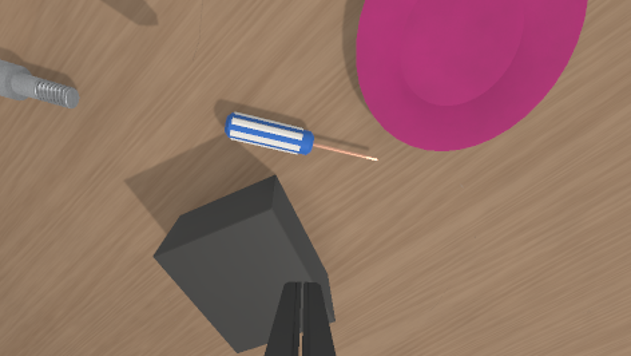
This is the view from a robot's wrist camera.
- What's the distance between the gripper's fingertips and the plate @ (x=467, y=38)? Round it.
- Around 22 cm to the plate @ (x=467, y=38).
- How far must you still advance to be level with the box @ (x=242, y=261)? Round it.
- 9 cm in the pointing direction.
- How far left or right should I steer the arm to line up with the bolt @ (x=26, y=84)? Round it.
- 20 cm to the left or so.
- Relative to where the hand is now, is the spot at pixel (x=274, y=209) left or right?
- Going by the photo, left.
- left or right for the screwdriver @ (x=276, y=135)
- Left!
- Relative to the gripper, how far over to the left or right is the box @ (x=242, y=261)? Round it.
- Probably 5 cm to the left.
